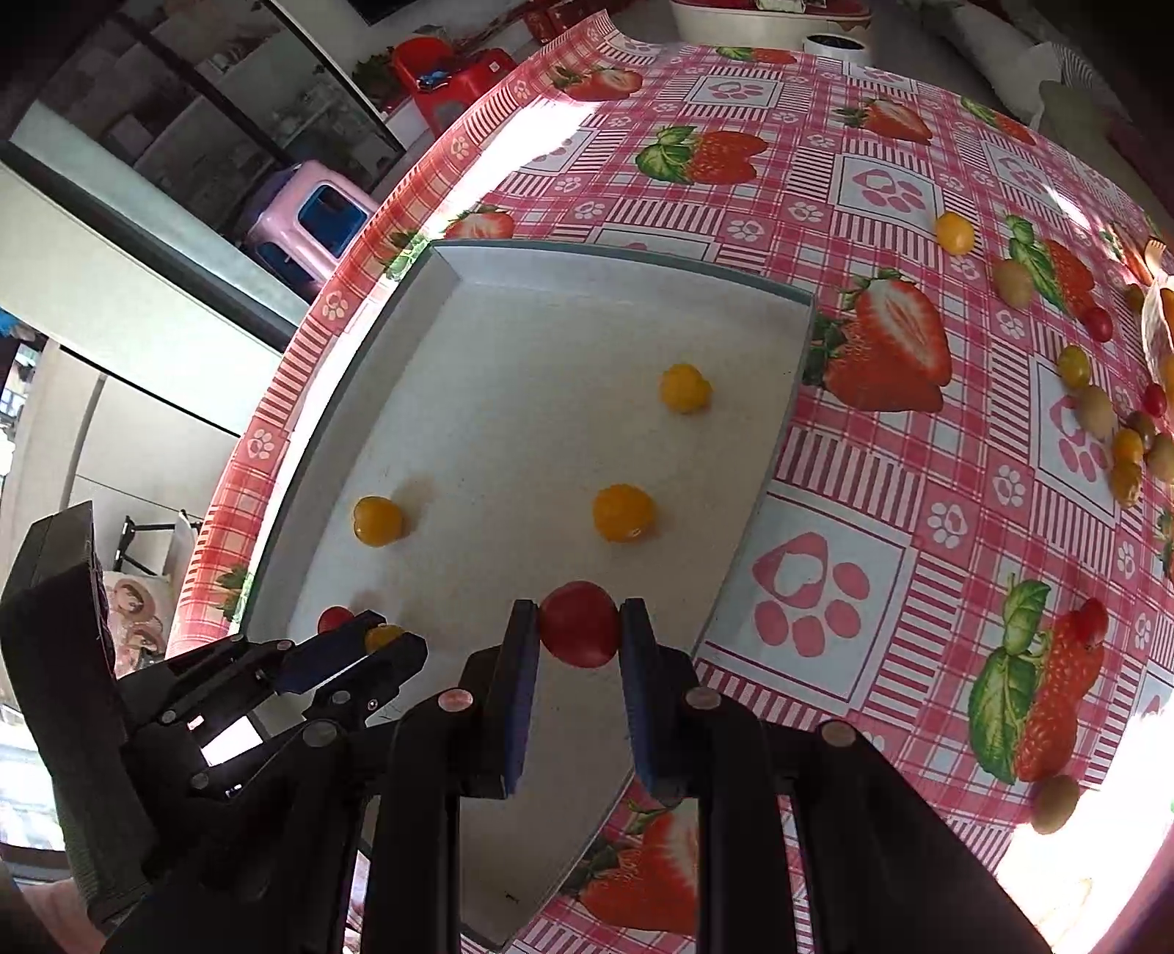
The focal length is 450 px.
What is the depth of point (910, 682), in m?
0.123
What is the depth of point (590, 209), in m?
0.235
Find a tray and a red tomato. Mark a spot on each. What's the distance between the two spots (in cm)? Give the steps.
Tray: pixel (499, 392), depth ≈ 21.1 cm
Red tomato: pixel (577, 617), depth ≈ 11.2 cm
Offset across the image ≈ 9.0 cm
Depth offset = 21.1 − 11.2 = 9.9 cm
Straight-line distance = √(offset across the image² + depth offset²) = √(9.0² + 9.9²) = 13.4 cm
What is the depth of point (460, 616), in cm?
18.5
